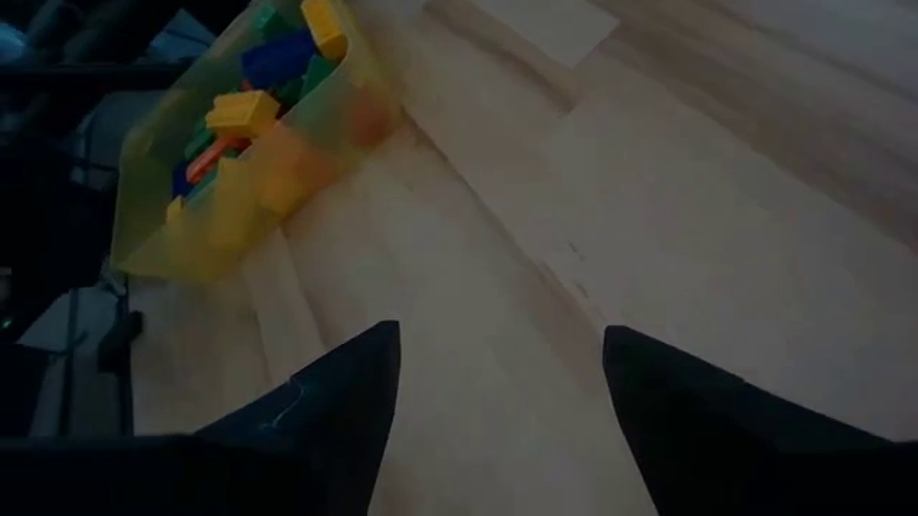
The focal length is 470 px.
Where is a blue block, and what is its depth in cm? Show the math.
Position in the image: (276, 62)
Edges: (244, 75), (316, 47)
Apparent size = sqrt((316 - 244)^2 + (75 - 47)^2) = 77 px
Actual size: about 6.1 cm
Depth = focal length * actual size / apparent size = 470 * 6.1 / 77 = 37.2 cm
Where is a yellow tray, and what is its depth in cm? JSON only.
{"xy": [326, 134], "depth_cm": 32.7}
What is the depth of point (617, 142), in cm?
25.0
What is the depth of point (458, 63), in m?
0.344
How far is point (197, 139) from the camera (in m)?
0.435
